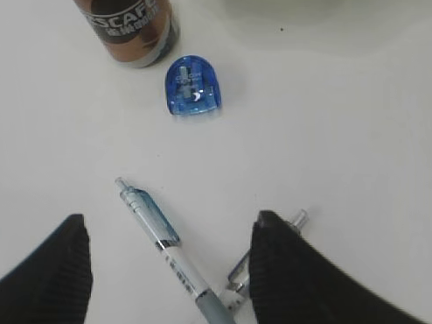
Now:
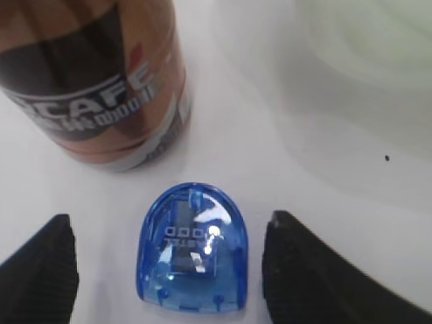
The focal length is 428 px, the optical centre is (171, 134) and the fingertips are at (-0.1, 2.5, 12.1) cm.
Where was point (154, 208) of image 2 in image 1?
[169, 73]
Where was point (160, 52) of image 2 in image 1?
out of view
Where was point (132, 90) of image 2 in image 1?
[147, 8]
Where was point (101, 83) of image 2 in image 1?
[134, 4]
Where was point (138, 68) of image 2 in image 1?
out of view
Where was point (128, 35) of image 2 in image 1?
out of view
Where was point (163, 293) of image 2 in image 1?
[181, 108]
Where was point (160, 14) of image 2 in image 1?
out of view
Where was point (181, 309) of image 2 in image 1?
[191, 114]
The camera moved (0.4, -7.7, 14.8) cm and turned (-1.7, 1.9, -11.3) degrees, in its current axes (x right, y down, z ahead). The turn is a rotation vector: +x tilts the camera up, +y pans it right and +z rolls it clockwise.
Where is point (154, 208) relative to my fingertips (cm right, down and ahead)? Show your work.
In image 1: (169, 73)
Lens distortion: small
Corrected for the turn = (169, 73) rotated by (1.7, -1.9, 11.3) degrees = (168, 59)
Shift in y = 59 − 208 = -149 px
Pixels from centre = 59 − 134 = -75 px
Depth = (focal length × move down − pixels from centre × move ahead) / shift = (428 × (-7.7) − (-75) × 14.8) / (-149) = (-3295.6 − (-1110)) / (-149) = -2185.6 / (-149) = 14.7 cm
Right of the camera = (x − centre x) × depth / focal length = (154 − 171) × 14.7 / 428 = -0.6 cm
Down from the camera = (y − centre y) × depth / focal length = (208 − 134) × 14.7 / 428 = 2.5 cm
From the fingertips = (right, down, depth) − fingertips = (-0.6, 2.5, 14.7) − (-0.1, 2.5, 12.1) = (-0.5, 0.0, 2.6) cm
Between the fingers? no
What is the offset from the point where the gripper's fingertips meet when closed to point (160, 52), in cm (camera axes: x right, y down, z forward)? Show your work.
In image 1: out of view, so can't triangulate
Depth by eye ≈ 11.8 cm
Right of the camera = (x − centre x) × depth / focal length = (160 − 171) × 11.8 / 428 = -0.3 cm
Down from the camera = (y − centre y) × depth / focal length = (52 − 134) × 11.8 / 428 = -2.3 cm
From the fingertips = (right, down, depth) − fingertips = (-0.3, -2.3, 11.8) − (-0.1, 2.5, 12.1) = (-0.2, -4.8, -0.3) cm
Between the fingers? no
